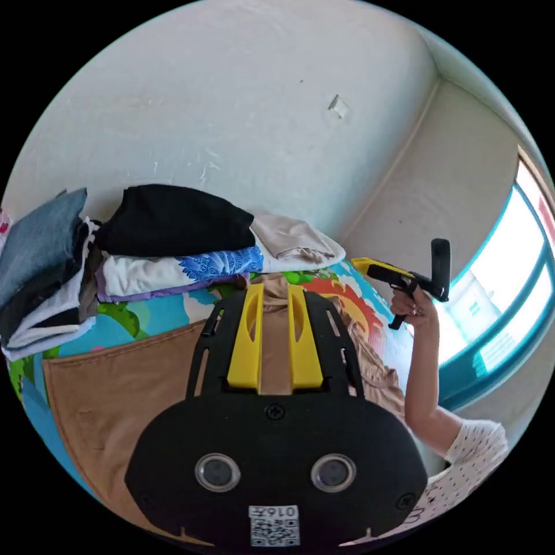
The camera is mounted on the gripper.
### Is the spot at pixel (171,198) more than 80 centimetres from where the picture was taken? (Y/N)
N

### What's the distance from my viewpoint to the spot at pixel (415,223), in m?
Approximately 1.18 metres.

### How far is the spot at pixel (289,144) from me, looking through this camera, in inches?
About 23 inches from the camera.

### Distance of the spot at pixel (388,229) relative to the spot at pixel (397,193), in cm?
Around 38 centimetres, point to point.

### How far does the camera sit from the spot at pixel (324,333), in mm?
Its depth is about 81 millimetres.

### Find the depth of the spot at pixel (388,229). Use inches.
Its depth is about 55 inches.

